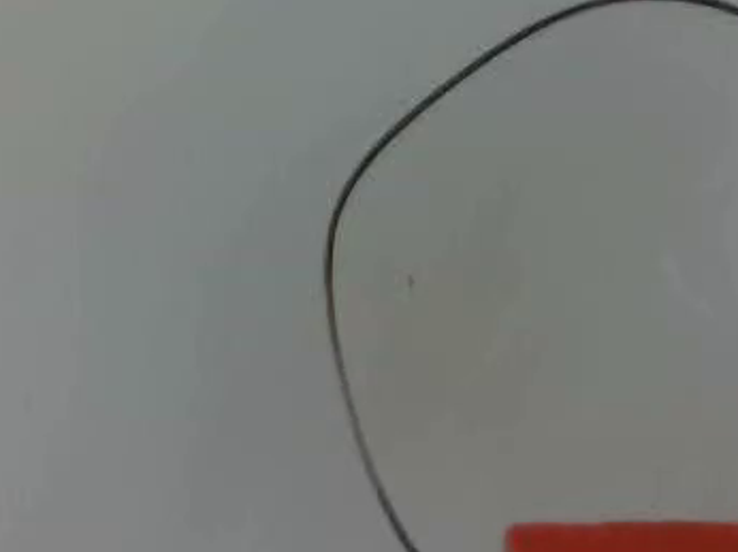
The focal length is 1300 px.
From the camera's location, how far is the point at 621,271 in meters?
0.229

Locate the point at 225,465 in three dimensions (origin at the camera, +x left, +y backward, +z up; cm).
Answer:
(2.6, -23.0, -3.4)

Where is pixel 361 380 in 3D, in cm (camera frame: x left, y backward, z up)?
(0.1, -23.0, -1.9)

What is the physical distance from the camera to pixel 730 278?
0.228m

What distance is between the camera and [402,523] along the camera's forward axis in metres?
0.226

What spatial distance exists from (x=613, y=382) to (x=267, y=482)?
6.3 cm

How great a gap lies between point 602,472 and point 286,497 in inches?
2.17

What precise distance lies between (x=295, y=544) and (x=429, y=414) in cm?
3.3

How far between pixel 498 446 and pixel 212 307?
0.187ft

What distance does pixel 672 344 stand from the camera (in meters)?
0.227

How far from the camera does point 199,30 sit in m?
0.243

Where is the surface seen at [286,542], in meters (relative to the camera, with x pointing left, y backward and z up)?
(0.014, -0.227, -0.047)

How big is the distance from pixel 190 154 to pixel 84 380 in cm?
4.6

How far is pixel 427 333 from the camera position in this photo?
230mm

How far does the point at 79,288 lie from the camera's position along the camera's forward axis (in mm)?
238

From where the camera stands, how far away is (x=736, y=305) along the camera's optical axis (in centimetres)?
22.7

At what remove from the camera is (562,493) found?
0.224 metres

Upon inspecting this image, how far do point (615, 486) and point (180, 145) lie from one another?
99mm
